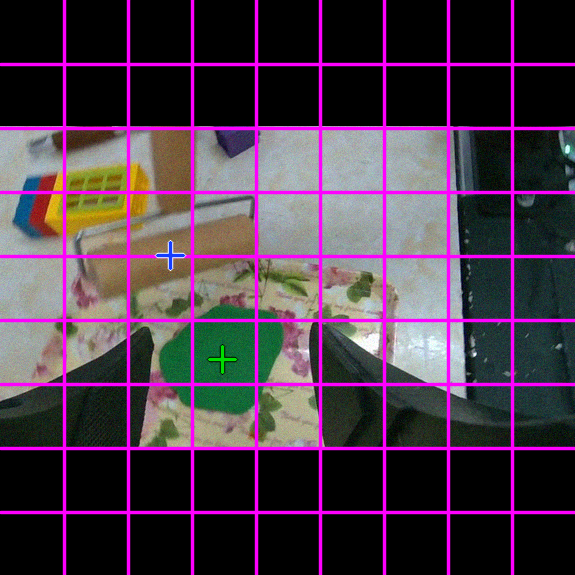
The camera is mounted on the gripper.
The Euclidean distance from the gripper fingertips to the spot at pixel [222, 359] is seventeen centimetres.
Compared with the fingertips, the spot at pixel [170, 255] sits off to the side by four centimetres to the left.
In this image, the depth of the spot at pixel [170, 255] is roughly twenty-two centimetres.
